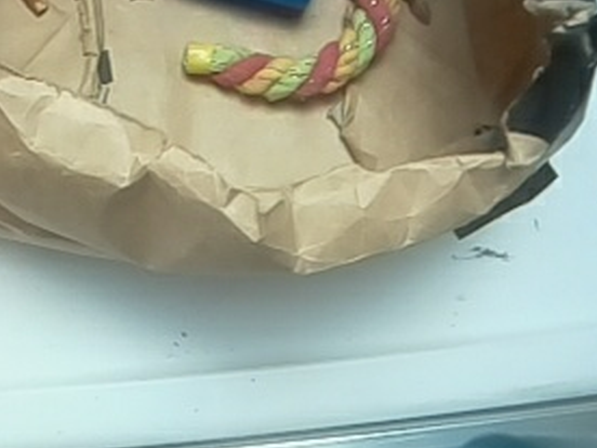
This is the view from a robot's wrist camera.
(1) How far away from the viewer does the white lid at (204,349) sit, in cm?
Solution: 29.1 centimeters.
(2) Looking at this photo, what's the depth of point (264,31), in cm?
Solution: 31.2 centimeters.
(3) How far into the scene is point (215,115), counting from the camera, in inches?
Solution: 11.9 inches.
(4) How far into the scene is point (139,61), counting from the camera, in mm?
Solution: 300 millimeters.
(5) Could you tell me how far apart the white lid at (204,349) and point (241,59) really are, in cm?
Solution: 12.1 centimeters.
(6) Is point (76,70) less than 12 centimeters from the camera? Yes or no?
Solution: No.
